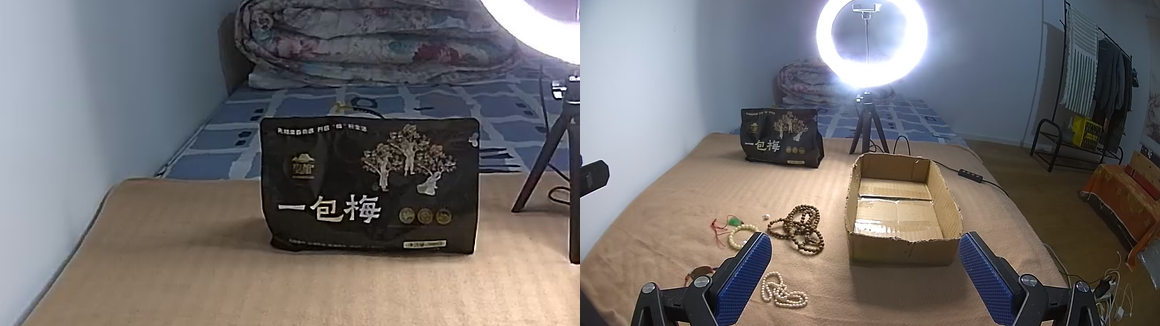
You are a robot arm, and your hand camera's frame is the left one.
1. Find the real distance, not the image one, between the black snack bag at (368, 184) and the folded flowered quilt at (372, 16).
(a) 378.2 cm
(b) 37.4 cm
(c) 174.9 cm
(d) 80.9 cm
(d) 80.9 cm
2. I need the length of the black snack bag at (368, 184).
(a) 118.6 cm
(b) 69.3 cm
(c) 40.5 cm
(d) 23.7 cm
(d) 23.7 cm
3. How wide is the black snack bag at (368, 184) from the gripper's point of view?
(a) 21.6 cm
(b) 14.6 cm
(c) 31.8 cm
(b) 14.6 cm
